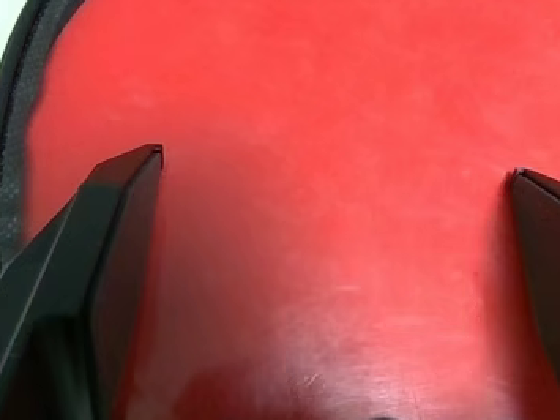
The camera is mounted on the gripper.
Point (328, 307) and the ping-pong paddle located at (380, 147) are 3.7 cm apart.
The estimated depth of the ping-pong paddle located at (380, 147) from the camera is 13.8 cm.
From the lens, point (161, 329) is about 12.2 cm away.
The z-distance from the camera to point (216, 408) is 11.7 cm.
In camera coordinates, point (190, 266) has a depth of 12.7 cm.
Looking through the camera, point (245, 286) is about 12.6 cm away.
